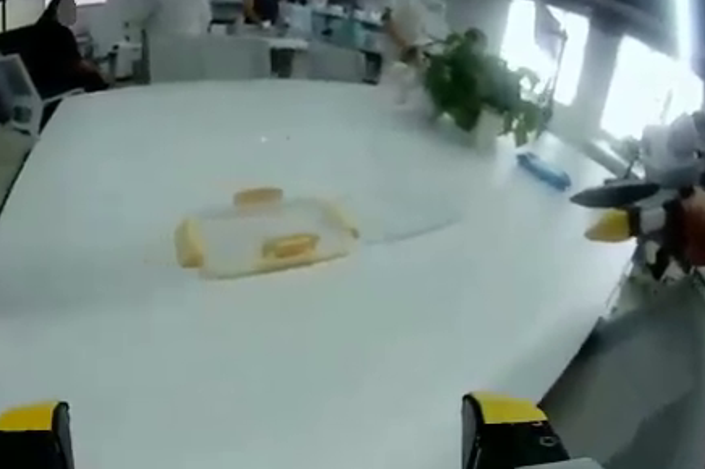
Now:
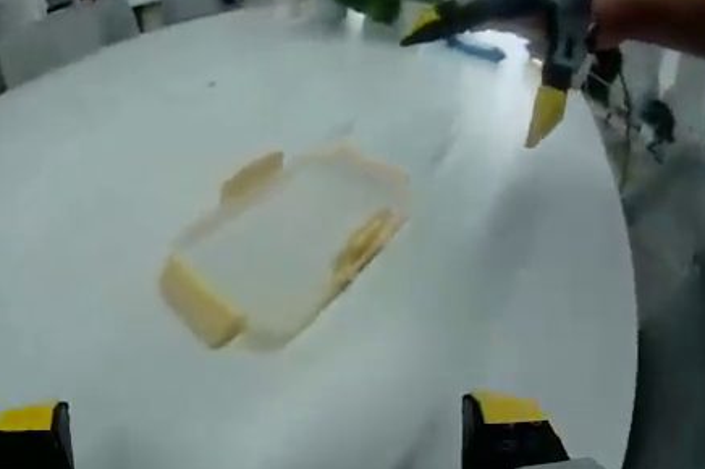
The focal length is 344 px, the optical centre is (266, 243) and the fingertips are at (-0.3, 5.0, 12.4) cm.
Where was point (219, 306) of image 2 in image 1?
[192, 247]
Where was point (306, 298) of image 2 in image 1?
[242, 264]
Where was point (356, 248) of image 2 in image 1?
[279, 248]
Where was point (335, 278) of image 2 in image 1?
[263, 261]
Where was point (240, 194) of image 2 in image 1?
[245, 204]
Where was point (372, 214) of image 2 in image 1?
[301, 233]
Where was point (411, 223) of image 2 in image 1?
[341, 261]
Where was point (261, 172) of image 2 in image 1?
[263, 196]
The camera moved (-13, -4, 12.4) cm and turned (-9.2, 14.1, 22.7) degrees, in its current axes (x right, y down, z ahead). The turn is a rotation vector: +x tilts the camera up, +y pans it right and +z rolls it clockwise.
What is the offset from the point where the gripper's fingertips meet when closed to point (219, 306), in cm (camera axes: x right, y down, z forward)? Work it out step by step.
Match in image 1: (192, 247)
Lens distortion: small
Without the rotation = (192, 247) rotated by (9.2, -14.1, -22.7) degrees = (95, 239)
Shift in x = 95 − 219 = -124 px
Pixels from centre = 95 − 266 = -171 px
Depth = (focal length × move right − pixels from centre × move ahead) ÷ shift = (344 × (-13) − (-171) × 12.4) ÷ (-124) = (-4472 − (-2120.4)) ÷ (-124) = -2351.6 ÷ (-124) = 19.0 cm
Right of the camera = (x − centre x) × depth ÷ focal length = (219 − 266) × 19.0 ÷ 344 = -2.6 cm
Down from the camera = (y − centre y) × depth ÷ focal length = (306 − 243) × 19.0 ÷ 344 = 3.5 cm
From the fingertips = (right, down, depth) − fingertips = (-2.6, 3.5, 19.0) − (-0.3, 5.0, 12.4) = (-2.3, -1.5, 6.6) cm
Is that point where the fingertips would close? no
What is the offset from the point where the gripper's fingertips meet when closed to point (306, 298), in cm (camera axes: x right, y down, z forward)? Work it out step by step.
Match in image 1: (242, 264)
Lens distortion: small
Without the rotation = (242, 264) rotated by (9.2, -14.1, -22.7) degrees = (155, 235)
Shift in x = 155 − 306 = -151 px
Pixels from centre = 155 − 266 = -111 px
Depth = (focal length × move right − pixels from centre × move ahead) ÷ shift = (344 × (-13) − (-111) × 12.4) ÷ (-151) = (-4472 − (-1376.4)) ÷ (-151) = -3095.6 ÷ (-151) = 20.5 cm
Right of the camera = (x − centre x) × depth ÷ focal length = (306 − 266) × 20.5 ÷ 344 = 2.4 cm
Down from the camera = (y − centre y) × depth ÷ focal length = (298 − 243) × 20.5 ÷ 344 = 3.3 cm
From the fingertips = (right, down, depth) − fingertips = (2.4, 3.3, 20.5) − (-0.3, 5.0, 12.4) = (2.7, -1.7, 8.1) cm
Is that point where the fingertips would close? no
